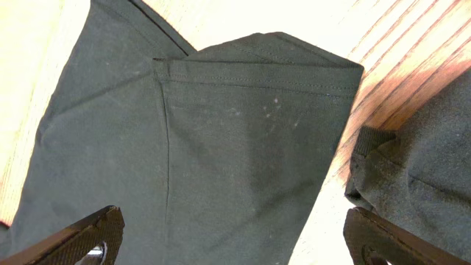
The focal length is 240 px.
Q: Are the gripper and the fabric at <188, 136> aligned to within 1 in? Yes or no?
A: no
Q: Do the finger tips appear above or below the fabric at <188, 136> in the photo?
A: Below.
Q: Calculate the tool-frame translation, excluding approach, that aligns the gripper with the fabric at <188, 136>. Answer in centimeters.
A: Left by 4.3 cm, down by 2.8 cm.
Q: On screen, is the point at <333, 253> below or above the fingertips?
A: Below.
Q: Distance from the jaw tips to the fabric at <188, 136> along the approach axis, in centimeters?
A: Roughly 13.3 cm.
